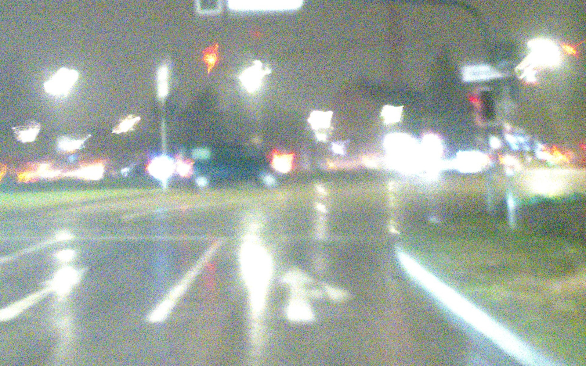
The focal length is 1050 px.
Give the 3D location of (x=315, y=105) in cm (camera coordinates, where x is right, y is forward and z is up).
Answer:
(61, 2629, 184)

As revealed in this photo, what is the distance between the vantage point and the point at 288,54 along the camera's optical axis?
26.2 meters

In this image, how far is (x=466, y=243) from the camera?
54.2ft

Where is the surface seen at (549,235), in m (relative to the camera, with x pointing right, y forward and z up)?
(4.49, 18.19, -0.98)

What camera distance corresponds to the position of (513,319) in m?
9.15

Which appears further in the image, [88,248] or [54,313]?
[88,248]

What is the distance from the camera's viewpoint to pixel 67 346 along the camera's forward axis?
881cm

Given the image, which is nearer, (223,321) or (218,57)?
(223,321)

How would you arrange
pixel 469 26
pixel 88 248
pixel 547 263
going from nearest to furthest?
pixel 547 263 < pixel 88 248 < pixel 469 26

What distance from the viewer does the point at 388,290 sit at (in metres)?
12.6

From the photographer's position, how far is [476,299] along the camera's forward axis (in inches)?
414

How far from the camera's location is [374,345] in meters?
8.74

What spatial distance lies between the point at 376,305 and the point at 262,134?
15.3m

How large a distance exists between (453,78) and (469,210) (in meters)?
3.31

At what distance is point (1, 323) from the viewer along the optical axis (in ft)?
33.1

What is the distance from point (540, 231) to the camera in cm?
1902

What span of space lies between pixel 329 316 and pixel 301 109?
53.1 feet

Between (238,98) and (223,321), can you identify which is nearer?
(223,321)

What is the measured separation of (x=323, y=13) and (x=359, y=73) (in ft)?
5.64

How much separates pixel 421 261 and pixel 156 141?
3719 cm

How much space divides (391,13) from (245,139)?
4.81 m

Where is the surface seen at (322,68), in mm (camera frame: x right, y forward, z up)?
(792, 26207, 2764)

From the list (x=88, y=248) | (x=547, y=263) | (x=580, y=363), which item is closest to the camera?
(x=580, y=363)
